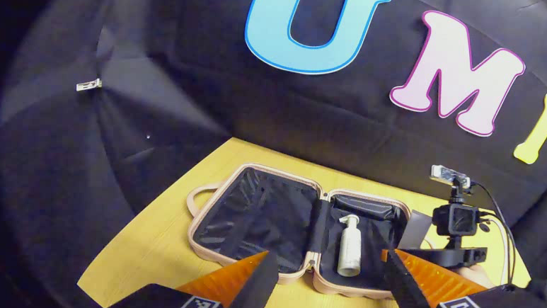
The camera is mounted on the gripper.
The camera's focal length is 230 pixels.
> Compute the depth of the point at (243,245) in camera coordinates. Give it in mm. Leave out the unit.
420
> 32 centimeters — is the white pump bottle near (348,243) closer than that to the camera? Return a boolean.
false
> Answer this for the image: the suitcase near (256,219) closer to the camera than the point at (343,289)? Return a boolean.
false
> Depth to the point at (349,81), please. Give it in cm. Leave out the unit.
51.5
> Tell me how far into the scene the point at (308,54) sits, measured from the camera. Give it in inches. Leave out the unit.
19.4
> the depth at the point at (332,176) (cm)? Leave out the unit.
72.7
